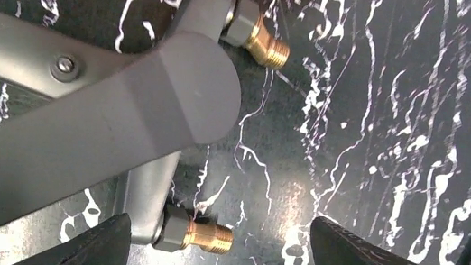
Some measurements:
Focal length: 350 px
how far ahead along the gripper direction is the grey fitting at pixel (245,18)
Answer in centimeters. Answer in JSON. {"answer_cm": 13.9}
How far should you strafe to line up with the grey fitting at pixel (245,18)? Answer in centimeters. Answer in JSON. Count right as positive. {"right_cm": 1.5}
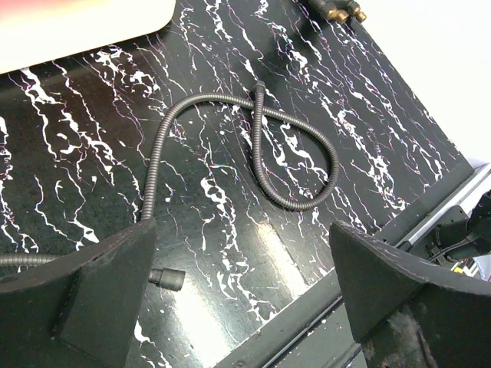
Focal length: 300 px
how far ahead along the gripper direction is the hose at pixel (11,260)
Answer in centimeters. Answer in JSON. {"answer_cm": 5.3}
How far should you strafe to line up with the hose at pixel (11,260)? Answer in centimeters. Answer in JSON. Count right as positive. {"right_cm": -23.6}
